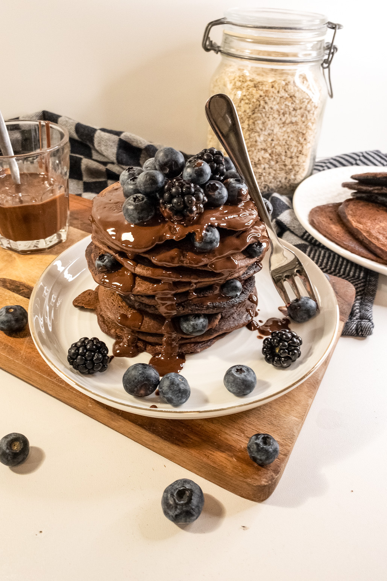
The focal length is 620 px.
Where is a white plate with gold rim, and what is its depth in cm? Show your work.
Pixel: (198, 367)
Endpoints: (31, 329), (324, 359)
Size in the image = √((324 − 31)² + (359 − 329)²) = 295 px
Physical size ≈ 18.3 cm
Distance from the camera = focal length × physical size ÷ size in the image = 620 × 18.3 ÷ 295 = 38.5 cm
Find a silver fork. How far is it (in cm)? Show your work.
Pixel: (242, 164)
Endpoints: (214, 95), (317, 305)
Size in the image = √((317 − 214)² + (305 − 95)²) = 234 px
Physical size ≈ 14.4 cm
Distance from the camera = focal length × physical size ÷ size in the image = 620 × 14.4 ÷ 234 = 38.2 cm
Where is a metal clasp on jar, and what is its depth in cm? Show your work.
Pixel: (327, 47)
Endpoints: (204, 32), (333, 54)
Size in the image = √((333 − 204)² + (54 − 32)²) = 131 px
Physical size ≈ 11.2 cm
Distance from the camera = focal length × physical size ÷ size in the image = 620 × 11.2 ÷ 131 = 53.0 cm
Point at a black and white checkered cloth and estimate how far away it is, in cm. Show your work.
Pixel: (133, 149)
Endpoints: (23, 117), (377, 276)
Size in the image = √((377 − 23)² + (276 − 117)²) = 388 px
Physical size ≈ 36.1 cm
Distance from the camera = focal length × physical size ÷ size in the image = 620 × 36.1 ÷ 388 = 57.7 cm
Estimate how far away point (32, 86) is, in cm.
62.3
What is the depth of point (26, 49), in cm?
59.4
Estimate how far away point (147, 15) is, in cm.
57.6
